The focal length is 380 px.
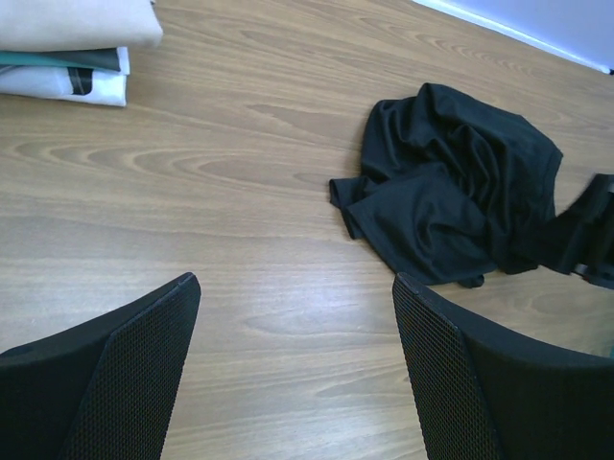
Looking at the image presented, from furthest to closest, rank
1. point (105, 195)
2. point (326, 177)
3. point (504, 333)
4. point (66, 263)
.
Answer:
1. point (326, 177)
2. point (105, 195)
3. point (66, 263)
4. point (504, 333)

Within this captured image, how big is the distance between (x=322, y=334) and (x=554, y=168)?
0.360 m

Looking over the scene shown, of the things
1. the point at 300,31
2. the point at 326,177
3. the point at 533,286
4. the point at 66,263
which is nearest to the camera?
the point at 66,263

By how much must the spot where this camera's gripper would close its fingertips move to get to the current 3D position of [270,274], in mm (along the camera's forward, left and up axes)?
(206, 31, -19)

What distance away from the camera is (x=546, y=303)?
49.2 centimetres

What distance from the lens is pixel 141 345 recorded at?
101 millimetres

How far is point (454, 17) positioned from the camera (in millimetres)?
579

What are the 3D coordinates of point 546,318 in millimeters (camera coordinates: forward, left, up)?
(485, -309, -110)

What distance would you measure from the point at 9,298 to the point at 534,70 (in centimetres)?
77.2

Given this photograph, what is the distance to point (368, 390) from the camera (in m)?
0.363

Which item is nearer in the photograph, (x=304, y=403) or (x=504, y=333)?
(x=504, y=333)

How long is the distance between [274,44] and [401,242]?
0.266 metres

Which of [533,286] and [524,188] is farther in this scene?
[533,286]

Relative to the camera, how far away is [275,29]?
434 mm

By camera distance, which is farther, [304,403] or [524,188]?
[524,188]

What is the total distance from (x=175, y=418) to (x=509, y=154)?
0.419 metres

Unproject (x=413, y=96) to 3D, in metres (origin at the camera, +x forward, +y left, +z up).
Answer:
(0.464, -0.129, 0.172)

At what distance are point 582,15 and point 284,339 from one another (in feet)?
2.380

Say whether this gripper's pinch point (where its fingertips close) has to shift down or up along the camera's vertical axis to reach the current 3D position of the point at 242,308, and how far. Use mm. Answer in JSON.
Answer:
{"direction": "down", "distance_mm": 47}

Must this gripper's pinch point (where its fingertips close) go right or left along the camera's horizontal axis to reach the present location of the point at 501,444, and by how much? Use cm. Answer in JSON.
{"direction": "right", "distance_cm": 4.2}

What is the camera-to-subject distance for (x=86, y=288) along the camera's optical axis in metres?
0.293

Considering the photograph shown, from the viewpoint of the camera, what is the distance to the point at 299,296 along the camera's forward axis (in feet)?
1.184

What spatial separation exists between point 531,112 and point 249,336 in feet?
1.835

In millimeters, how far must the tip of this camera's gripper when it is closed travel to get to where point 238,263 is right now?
206

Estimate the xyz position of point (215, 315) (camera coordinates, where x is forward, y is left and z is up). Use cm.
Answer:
(32.6, 8.2, -7.1)

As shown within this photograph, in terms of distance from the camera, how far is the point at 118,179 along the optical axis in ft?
1.062

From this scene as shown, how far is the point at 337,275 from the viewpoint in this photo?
1.254 feet
